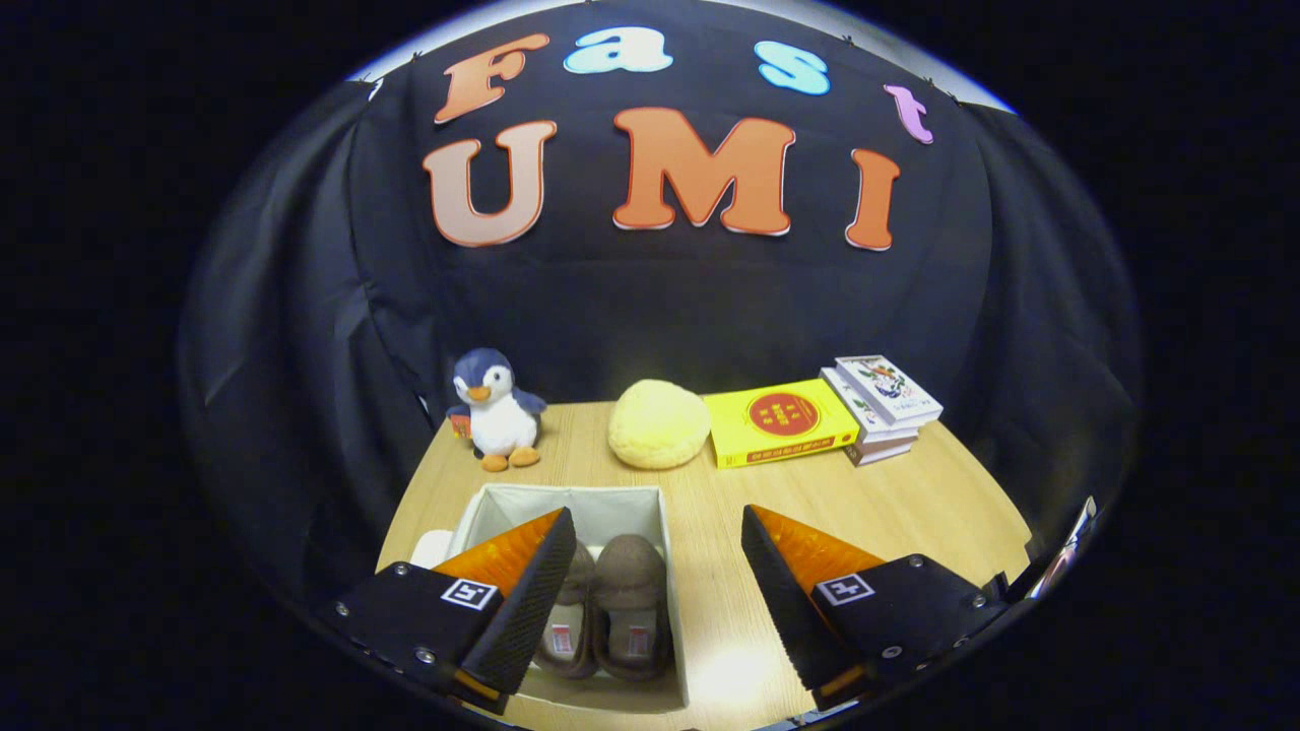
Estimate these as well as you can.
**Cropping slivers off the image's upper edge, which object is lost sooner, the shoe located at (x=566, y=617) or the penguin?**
the penguin

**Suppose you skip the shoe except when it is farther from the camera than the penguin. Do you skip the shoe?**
yes

